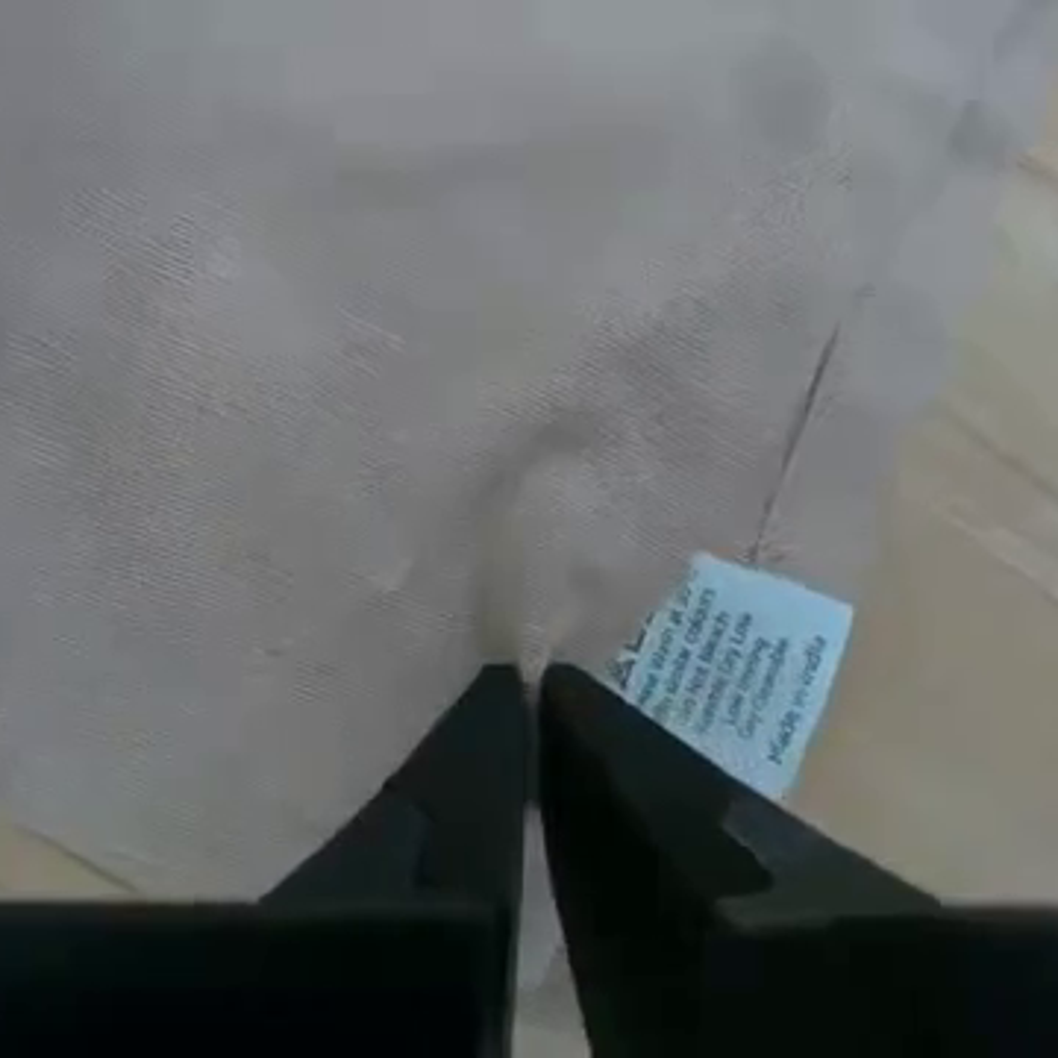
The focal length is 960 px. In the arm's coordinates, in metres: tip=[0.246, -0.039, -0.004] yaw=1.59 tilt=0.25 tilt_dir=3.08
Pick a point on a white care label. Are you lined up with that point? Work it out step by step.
White care label: at (739, 674)
Going straight down, the gripper lands at: (518, 684)
Offset right in the picture ≈ 0.027 m
Offset up in the picture ≈ 0.001 m
Picture right, in the arm's axes = (cos(yaw), sin(yaw)) = (cos(1.59), sin(1.59)) = (-0.019, 1.000)
Picture up, in the arm's axes = (-sin(yaw), cos(yaw)) = (-1.000, -0.019)
Move = offset right · picture right + offset up · picture up = 0.027 · (-0.019, 1.000) + 0.001 · (-1.000, -0.019) = (-0.002, 0.027) m
Target = tip + move = (0.246, -0.039) + (-0.002, 0.027) = (0.244, -0.012) m
Length of the move = √((-0.002)² + 0.027²) = 0.027 m
Lined up (within 0.02 m)? 0.027 ≥ 0.02, so no
